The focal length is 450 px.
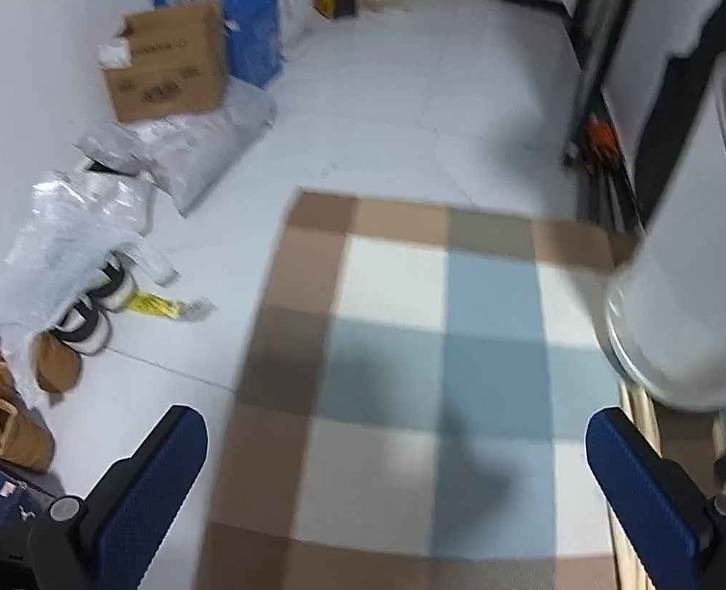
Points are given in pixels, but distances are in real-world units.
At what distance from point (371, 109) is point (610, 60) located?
0.63 m

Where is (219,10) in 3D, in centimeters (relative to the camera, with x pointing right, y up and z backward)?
(-34.3, 64.7, -83.1)

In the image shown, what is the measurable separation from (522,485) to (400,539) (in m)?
0.07

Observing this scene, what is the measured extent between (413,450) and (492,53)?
159.8 centimetres

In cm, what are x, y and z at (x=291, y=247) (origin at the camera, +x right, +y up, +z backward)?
(-4.6, 3.0, -27.9)

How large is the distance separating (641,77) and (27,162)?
4.724ft

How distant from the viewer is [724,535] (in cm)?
5.0

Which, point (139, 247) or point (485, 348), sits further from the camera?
point (139, 247)

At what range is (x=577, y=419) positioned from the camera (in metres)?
0.21

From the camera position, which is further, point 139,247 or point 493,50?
point 493,50

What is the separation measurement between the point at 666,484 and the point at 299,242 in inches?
9.75

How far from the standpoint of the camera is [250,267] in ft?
2.64

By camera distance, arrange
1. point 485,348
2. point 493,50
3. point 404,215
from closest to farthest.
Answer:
point 485,348
point 404,215
point 493,50

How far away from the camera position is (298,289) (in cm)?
26.0

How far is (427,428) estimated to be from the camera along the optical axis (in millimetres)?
213

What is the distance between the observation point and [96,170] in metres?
0.87

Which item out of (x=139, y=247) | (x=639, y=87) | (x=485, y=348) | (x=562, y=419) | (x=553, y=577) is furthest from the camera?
(x=639, y=87)

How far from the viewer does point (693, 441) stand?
199mm

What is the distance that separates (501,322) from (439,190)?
73.5cm

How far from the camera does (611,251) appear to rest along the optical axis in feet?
0.94

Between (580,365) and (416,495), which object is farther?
(580,365)

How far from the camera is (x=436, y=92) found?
1192 mm

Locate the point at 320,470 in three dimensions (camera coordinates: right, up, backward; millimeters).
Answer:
(-21, -83, -199)
